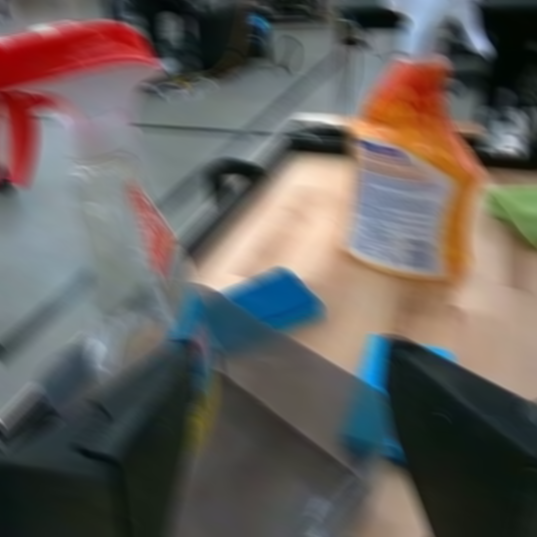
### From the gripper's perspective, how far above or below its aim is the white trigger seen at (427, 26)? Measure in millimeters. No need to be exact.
Up: 109 millimetres

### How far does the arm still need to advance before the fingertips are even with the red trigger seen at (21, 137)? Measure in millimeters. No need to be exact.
115 millimetres

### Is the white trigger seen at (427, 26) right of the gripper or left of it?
Right

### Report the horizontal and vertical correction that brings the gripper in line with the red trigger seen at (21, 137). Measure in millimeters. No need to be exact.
Left: 107 millimetres / up: 40 millimetres

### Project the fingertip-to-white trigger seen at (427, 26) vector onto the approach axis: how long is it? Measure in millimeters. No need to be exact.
320 millimetres

